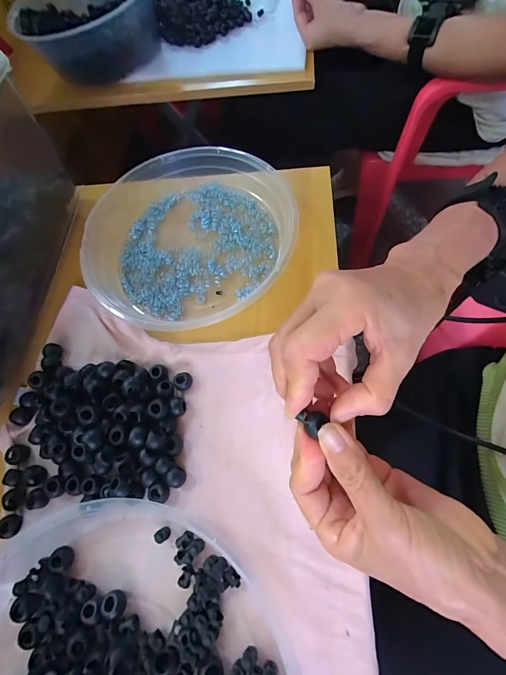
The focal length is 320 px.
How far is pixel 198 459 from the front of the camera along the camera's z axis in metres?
0.265

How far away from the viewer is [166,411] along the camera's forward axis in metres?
0.262

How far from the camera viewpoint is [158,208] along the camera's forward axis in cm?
35.4

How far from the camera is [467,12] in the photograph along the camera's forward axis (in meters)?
0.392

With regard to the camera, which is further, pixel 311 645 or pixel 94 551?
pixel 94 551

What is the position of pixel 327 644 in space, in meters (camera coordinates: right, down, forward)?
(0.047, 0.192, 0.217)

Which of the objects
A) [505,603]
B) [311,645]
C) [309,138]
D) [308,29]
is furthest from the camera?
[309,138]

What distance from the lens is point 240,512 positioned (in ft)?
0.810

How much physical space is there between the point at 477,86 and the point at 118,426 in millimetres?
623

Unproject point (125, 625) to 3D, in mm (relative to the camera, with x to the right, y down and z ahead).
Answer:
(-82, 186, 227)

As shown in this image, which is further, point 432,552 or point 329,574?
point 329,574

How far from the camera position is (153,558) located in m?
0.244

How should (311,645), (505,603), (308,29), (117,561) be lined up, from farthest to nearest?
(308,29), (117,561), (311,645), (505,603)

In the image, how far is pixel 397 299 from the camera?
0.179m

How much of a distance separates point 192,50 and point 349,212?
61.3 cm

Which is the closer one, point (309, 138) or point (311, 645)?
point (311, 645)

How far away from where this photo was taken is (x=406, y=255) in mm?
217

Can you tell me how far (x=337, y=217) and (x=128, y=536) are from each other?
95.9 centimetres

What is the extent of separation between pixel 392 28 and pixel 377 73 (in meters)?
0.054

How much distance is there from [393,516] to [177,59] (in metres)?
0.695

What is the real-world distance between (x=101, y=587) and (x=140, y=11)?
75.9cm

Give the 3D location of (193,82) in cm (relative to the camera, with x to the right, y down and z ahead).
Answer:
(-10.1, -43.4, 52.5)

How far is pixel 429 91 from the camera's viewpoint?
0.448 metres
